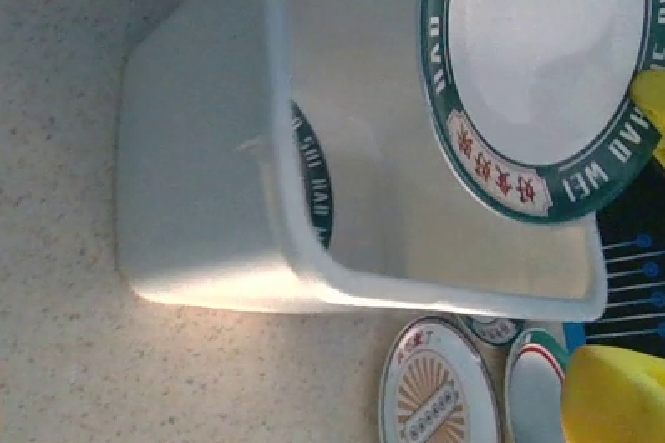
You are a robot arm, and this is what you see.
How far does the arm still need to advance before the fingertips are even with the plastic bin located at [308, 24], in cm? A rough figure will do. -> 39 cm.
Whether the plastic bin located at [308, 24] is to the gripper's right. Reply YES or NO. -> YES.
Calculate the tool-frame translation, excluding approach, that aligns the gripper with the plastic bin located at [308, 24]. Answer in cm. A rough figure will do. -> Right: 2 cm / down: 7 cm.
